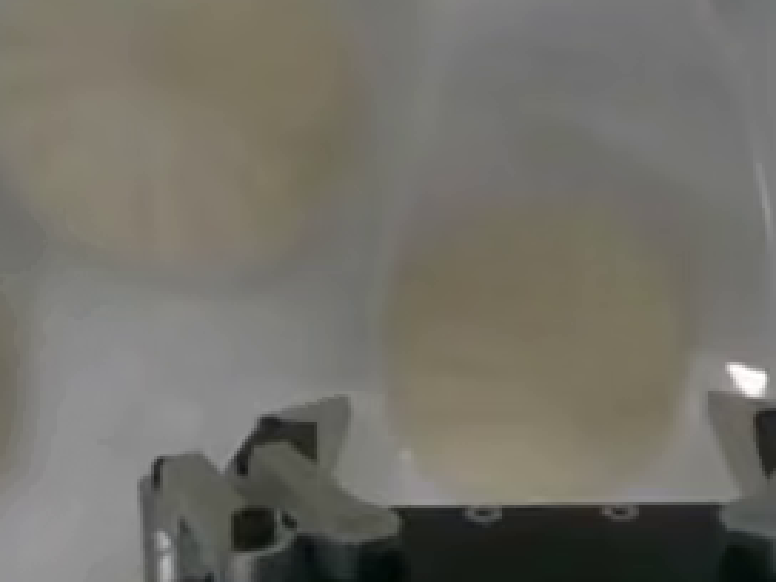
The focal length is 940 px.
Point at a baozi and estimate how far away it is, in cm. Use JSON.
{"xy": [537, 332], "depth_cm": 24.9}
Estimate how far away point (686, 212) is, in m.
0.260
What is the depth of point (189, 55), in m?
0.219
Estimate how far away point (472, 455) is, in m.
0.265
